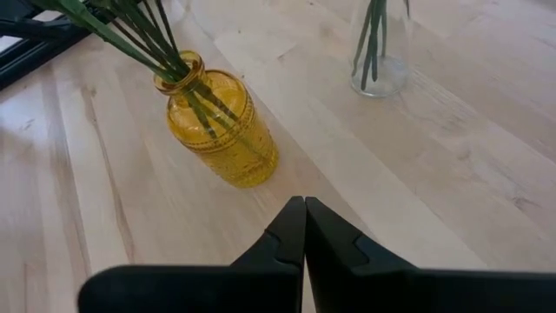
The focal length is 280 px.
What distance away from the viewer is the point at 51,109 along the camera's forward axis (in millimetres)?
412

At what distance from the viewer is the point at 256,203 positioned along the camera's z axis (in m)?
0.26

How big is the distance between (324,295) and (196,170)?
0.24 metres

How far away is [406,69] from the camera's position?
28.3 centimetres

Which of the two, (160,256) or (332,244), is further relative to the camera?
(160,256)

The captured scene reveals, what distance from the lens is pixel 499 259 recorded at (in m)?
0.19

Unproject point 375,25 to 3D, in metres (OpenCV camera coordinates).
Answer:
(0.076, -0.105, 0.220)

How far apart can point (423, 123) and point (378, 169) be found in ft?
0.20

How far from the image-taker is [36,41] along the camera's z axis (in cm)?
47.2

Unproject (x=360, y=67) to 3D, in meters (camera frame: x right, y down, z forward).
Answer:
(0.085, -0.095, 0.293)

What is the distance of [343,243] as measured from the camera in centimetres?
6.8

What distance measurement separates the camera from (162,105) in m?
0.35

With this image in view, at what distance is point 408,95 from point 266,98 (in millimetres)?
146

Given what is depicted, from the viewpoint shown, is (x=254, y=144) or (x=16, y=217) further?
(x=16, y=217)

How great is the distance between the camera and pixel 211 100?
190 millimetres

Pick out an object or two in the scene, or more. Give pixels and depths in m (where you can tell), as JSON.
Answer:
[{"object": "clear glass vase", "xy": [379, 60]}, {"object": "yellow-amber vase", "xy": [221, 130], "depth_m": 0.196}]

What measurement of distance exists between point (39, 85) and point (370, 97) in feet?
1.69

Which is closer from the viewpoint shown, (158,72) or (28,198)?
(158,72)
